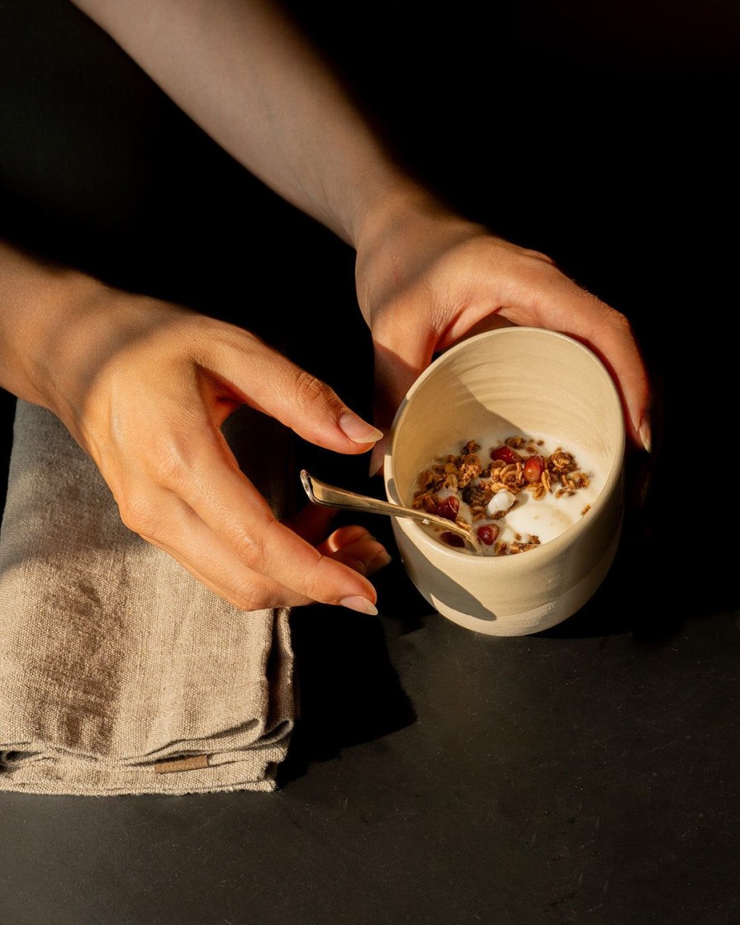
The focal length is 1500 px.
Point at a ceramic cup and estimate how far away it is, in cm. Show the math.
Pixel: (528, 407)
Edges: (503, 634), (517, 329)
Apparent size = sqrt((517 - 503)^2 + (634 - 329)^2) = 305 px
Real size ≈ 11.2 cm
Distance from the camera = focal length * real size / apparent size = 1500 * 11.2 / 305 = 55.1 cm
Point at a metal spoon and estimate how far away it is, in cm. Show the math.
Pixel: (378, 508)
Edges: (301, 480), (476, 538)
Apparent size = sqrt((476 - 301)^2 + (538 - 480)^2) = 184 px
Real size ≈ 6.6 cm
Distance from the camera = focal length * real size / apparent size = 1500 * 6.6 / 184 = 53.8 cm
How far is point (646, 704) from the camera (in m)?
0.56
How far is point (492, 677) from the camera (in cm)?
57.5
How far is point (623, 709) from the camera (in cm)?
56.1
